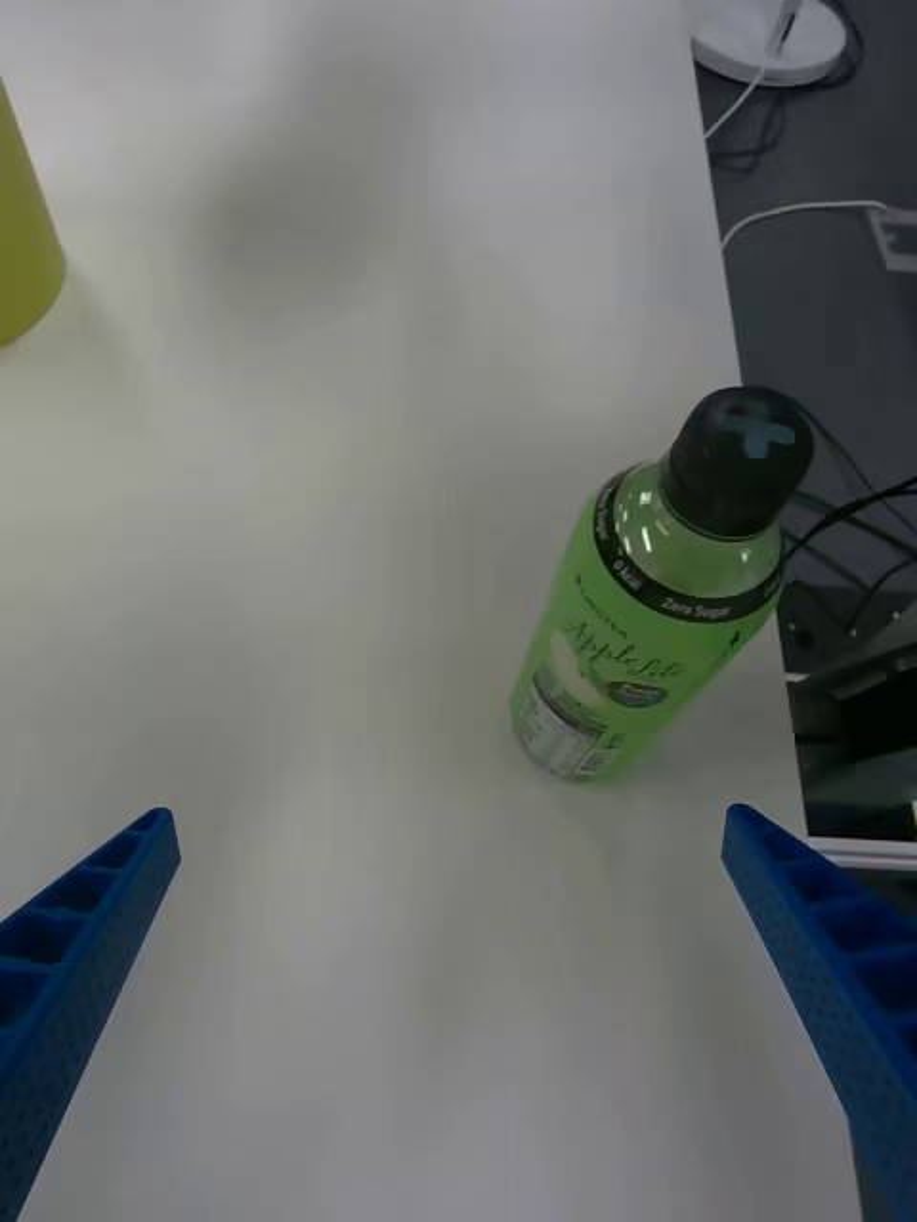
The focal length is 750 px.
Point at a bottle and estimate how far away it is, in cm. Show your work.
Pixel: (650, 615)
Opposite edges: (586, 507), (737, 650)
Apparent span = sqrt((737 - 586)**2 + (650 - 507)**2) = 208 px
Real span ~ 6.0 cm
Depth = focal length * real span / apparent span = 750 * 6.0 / 208 = 21.6 cm
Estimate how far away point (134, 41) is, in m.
0.606
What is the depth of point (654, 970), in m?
0.313
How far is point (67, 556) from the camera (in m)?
0.382
